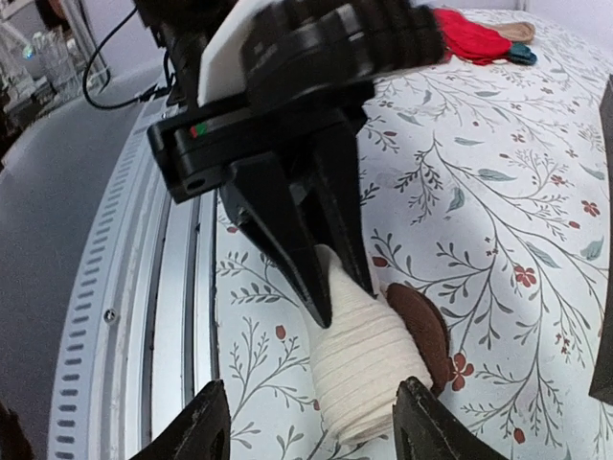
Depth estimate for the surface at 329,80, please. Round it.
Approximately 5 cm.
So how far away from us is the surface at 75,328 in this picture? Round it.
Close to 19 cm.
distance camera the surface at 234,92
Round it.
It's 12 cm away.
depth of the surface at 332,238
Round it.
Roughly 15 cm from the viewpoint.
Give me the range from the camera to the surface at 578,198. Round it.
19 cm, roughly.
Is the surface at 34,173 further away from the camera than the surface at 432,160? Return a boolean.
true
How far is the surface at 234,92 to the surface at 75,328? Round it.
20 cm
